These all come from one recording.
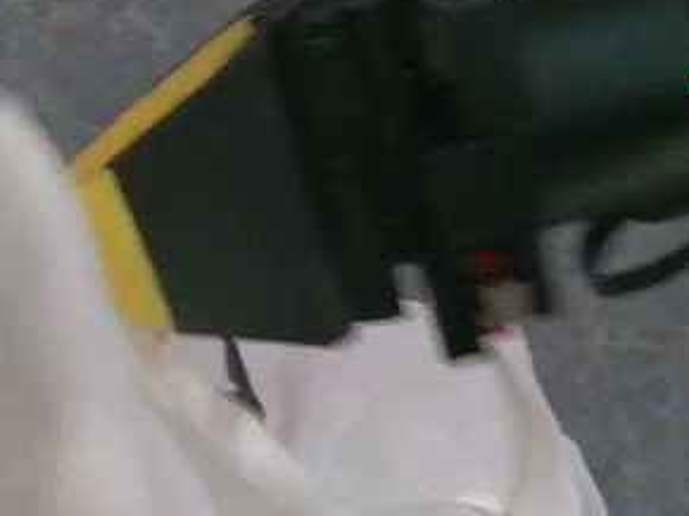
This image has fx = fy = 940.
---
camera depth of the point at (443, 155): 6.0 in.
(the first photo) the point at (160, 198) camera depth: 6.7 in.
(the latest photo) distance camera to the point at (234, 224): 6.7 in.
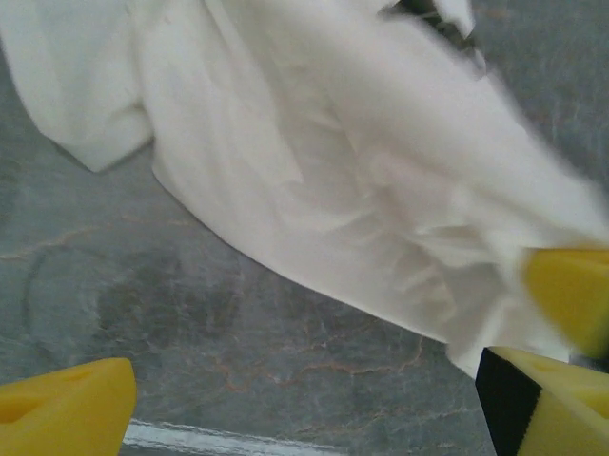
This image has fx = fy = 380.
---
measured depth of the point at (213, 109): 9.6 in.
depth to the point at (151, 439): 8.6 in.
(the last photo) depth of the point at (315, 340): 10.2 in.
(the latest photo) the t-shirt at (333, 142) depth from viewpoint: 10.5 in.
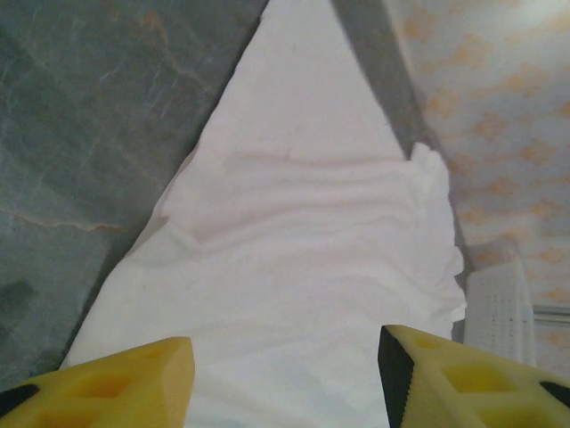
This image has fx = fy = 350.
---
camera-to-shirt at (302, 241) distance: 12.6 in.
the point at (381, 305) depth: 17.2 in.
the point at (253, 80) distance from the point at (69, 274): 7.9 in.
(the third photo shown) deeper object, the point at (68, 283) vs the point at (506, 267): The point at (506, 267).
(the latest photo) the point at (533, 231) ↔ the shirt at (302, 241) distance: 26.2 in.
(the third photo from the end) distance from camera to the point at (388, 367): 16.3 in.
